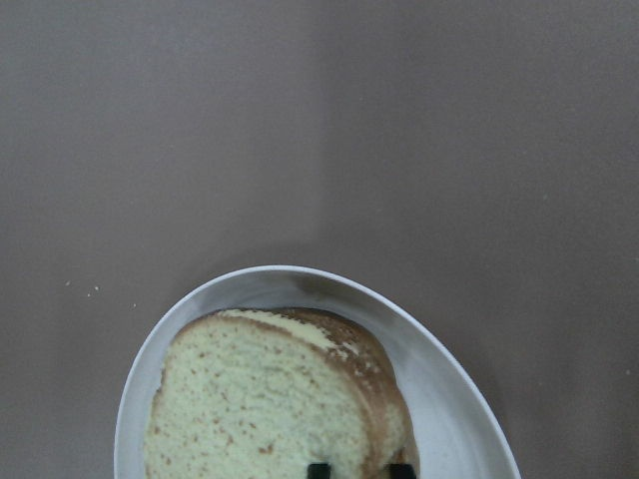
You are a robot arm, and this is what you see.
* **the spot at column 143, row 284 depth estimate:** 0.28 meters
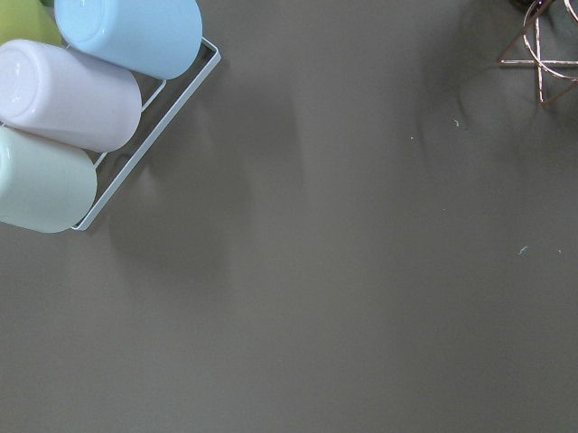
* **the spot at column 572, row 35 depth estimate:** 0.42 meters
